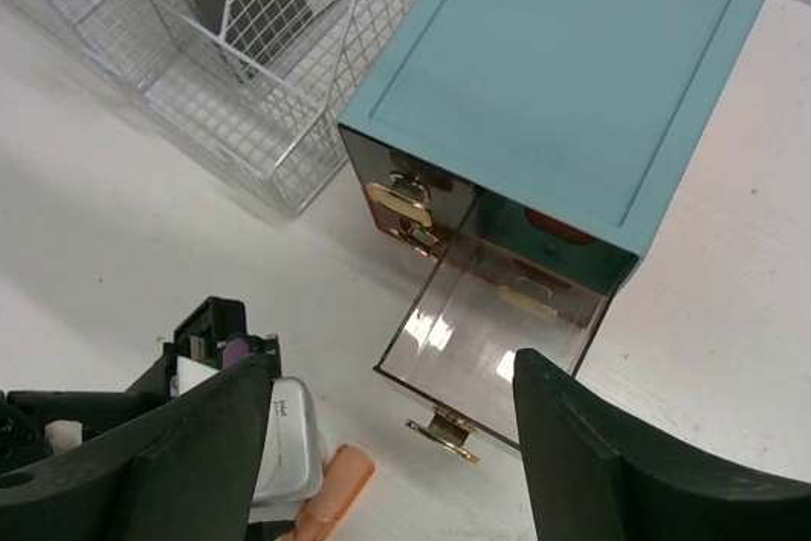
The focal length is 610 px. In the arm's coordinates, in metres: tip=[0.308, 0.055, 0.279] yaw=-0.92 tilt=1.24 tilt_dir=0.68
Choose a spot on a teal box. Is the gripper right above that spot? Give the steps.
Teal box: at (523, 126)
Where the gripper would land: (426, 439)
Gap right in the picture ≈ 0.051 m
Gap up in the picture ≈ 0.142 m
Picture right, in the arm's axes = (cos(yaw), sin(yaw)) = (cos(-0.92), sin(-0.92)) = (0.606, -0.796)
Picture up, in the arm's axes = (-sin(yaw), cos(yaw)) = (0.796, 0.606)
Move = gap right · picture right + gap up · picture up = 0.051 · (0.606, -0.796) + 0.142 · (0.796, 0.606) = (0.144, 0.045) m
Goal = tip + move = (0.308, 0.055) + (0.144, 0.045) = (0.452, 0.100) m
Length of the move = √(0.144² + 0.045²) = 0.151 m
Lined up (within 0.02 m)? 0.151 ≥ 0.02, so no
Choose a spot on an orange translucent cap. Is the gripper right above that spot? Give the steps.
Orange translucent cap: at (350, 469)
Where the gripper would land: (426, 439)
Gap right in the picture ≈ -0.054 m
Gap up in the picture ≈ -0.007 m
Picture right, in the arm's axes = (cos(yaw), sin(yaw)) = (cos(-0.92), sin(-0.92)) = (0.606, -0.796)
Picture up, in the arm's axes = (-sin(yaw), cos(yaw)) = (0.796, 0.606)
Move = gap right · picture right + gap up · picture up = -0.054 · (0.606, -0.796) + (-0.007) · (0.796, 0.606) = (-0.038, 0.039) m
Goal = tip + move = (0.308, 0.055) + (-0.038, 0.039) = (0.270, 0.094) m
Length of the move = √((-0.038)² + 0.039²) = 0.054 m
Lined up (within 0.02 m)? 0.054 ≥ 0.02, so no
